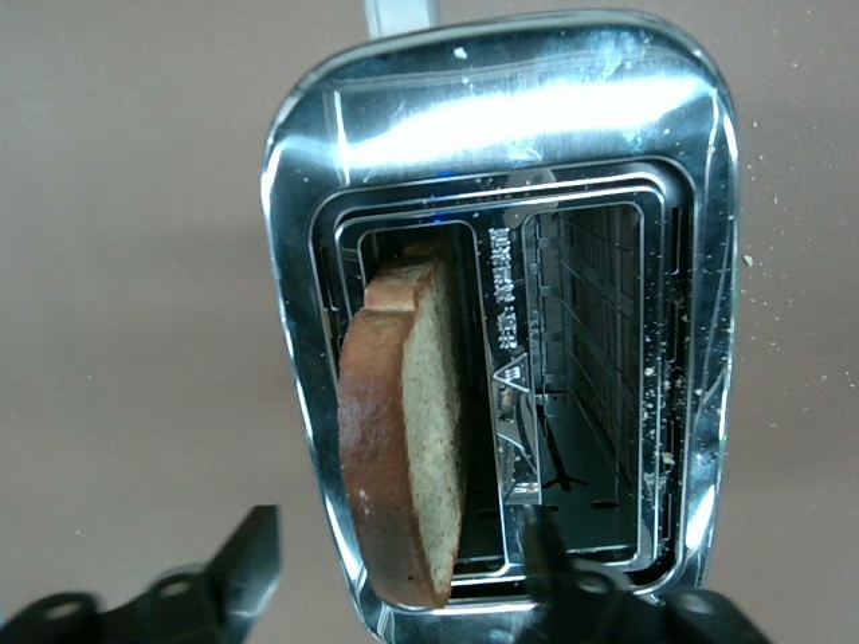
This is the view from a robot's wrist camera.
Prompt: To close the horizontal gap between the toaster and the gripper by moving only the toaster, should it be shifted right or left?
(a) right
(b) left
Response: (b)

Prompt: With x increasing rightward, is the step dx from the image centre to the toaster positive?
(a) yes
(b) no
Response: (a)

